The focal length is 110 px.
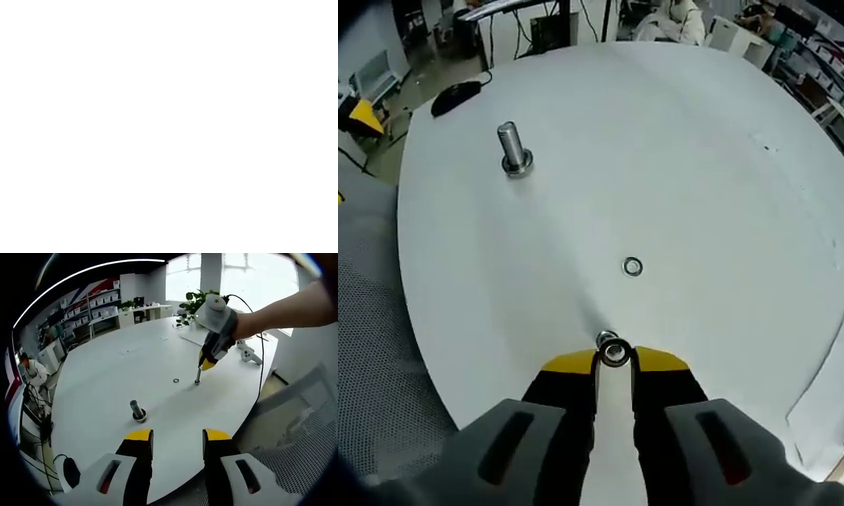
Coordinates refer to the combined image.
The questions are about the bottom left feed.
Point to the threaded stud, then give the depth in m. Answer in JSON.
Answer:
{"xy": [198, 377], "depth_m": 0.358}

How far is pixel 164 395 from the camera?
336 millimetres

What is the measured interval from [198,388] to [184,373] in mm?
86

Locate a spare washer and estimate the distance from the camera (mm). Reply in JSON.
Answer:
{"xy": [176, 380], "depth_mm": 384}

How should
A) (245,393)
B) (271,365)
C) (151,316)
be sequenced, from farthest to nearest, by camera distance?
(151,316)
(271,365)
(245,393)

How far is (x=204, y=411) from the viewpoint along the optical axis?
0.962ft

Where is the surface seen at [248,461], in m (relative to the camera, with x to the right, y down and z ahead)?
(0.047, 0.052, 0.047)

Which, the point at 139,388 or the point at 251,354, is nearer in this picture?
the point at 139,388

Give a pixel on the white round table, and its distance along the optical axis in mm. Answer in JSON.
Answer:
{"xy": [105, 374], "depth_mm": 412}

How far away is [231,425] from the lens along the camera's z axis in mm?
257

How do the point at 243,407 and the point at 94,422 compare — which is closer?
the point at 94,422

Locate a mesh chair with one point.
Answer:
(301,437)

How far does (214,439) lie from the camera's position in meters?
0.083

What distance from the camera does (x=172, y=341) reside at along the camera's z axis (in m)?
0.632

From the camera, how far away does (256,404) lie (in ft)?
1.025

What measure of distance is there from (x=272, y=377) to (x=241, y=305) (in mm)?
1693

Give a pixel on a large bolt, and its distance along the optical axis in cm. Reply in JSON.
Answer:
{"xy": [137, 410], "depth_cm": 24.1}

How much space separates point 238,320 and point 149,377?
332 mm

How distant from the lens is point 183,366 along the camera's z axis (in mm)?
448

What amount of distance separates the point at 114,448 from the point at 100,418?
0.344 ft

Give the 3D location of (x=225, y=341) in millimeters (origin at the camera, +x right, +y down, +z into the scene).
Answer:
(110, -89, 222)

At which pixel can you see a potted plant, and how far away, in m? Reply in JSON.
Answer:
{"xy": [196, 302], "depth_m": 0.747}

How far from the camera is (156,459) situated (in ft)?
0.655
